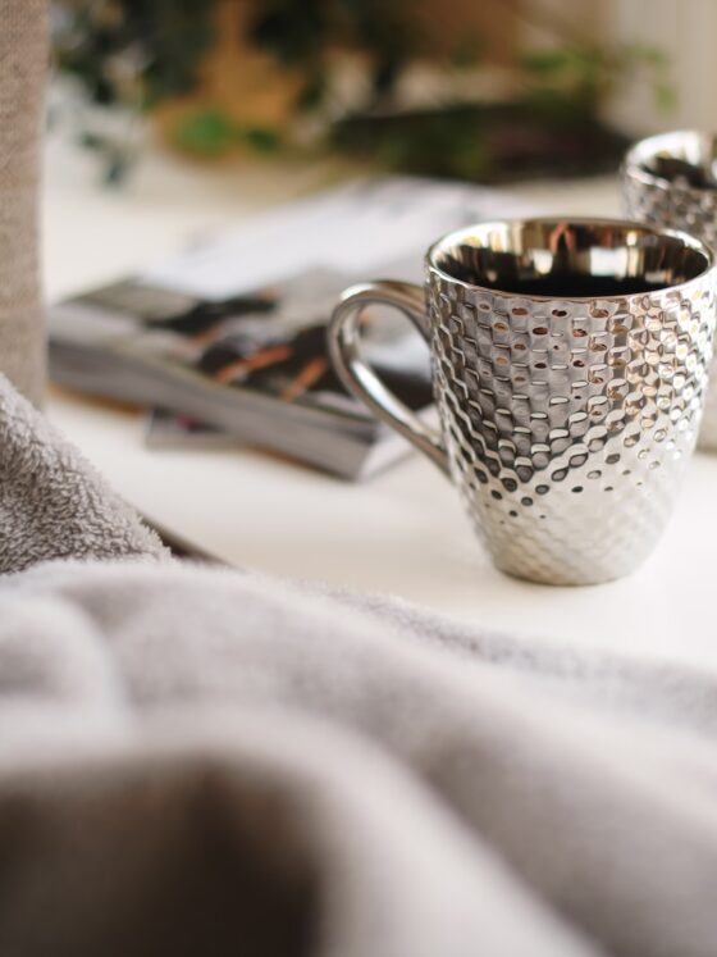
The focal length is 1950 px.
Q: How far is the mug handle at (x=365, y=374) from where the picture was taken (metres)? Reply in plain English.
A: 0.644 m, roughly.
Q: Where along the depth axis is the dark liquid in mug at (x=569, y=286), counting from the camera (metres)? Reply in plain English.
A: Approximately 0.623 m.
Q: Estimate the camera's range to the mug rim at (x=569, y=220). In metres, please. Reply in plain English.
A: I'd estimate 0.624 m.
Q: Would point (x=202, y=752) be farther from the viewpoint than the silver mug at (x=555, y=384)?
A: Nope
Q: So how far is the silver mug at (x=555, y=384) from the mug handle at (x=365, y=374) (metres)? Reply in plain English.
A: Around 0.099 m, point to point.
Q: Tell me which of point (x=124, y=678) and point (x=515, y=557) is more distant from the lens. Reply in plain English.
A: Point (x=515, y=557) lies farther out.
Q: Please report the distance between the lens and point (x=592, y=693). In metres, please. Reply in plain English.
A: The camera is 0.475 m from point (x=592, y=693).
